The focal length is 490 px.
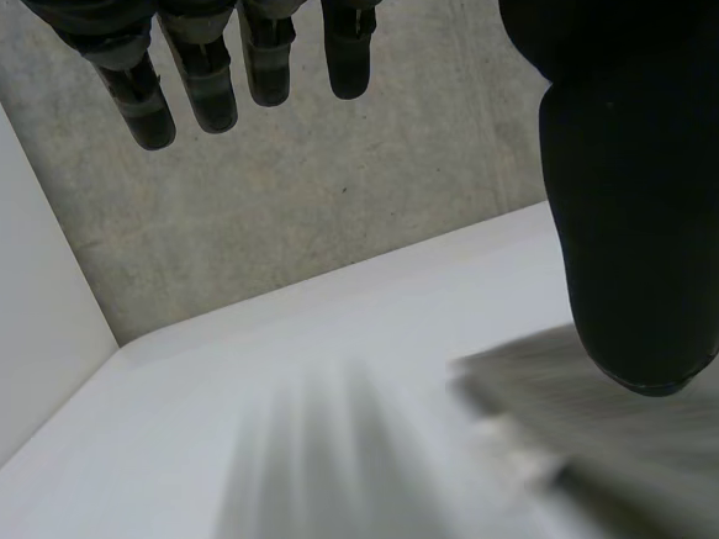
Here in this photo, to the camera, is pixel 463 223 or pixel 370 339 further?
pixel 463 223

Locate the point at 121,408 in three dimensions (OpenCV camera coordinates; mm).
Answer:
(-212, 125, 429)

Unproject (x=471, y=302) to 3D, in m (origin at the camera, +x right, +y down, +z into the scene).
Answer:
(0.100, 0.030, 0.427)

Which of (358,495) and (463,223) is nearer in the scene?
(358,495)

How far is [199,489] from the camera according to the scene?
0.904ft

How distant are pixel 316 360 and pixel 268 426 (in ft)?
0.301

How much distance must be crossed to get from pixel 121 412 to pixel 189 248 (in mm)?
272

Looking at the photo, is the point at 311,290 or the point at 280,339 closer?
the point at 280,339

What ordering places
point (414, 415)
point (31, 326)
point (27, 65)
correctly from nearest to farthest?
point (414, 415)
point (31, 326)
point (27, 65)

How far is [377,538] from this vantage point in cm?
20.5

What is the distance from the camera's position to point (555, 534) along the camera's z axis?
18.2 cm

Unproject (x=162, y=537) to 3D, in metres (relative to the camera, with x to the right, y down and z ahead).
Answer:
(-0.101, 0.138, 0.244)

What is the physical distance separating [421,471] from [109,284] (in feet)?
1.812

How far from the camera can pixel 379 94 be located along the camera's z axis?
24.81 inches

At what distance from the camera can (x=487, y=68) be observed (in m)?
0.638

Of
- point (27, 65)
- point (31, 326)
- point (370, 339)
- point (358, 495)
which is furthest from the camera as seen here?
point (27, 65)

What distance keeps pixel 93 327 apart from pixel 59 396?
0.128 m

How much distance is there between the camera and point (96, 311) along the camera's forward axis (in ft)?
2.058

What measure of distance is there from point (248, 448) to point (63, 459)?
0.174 m

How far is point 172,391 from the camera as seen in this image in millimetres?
433

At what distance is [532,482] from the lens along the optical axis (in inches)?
8.33

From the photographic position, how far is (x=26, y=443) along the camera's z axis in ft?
1.406

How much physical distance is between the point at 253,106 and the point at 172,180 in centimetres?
14.1
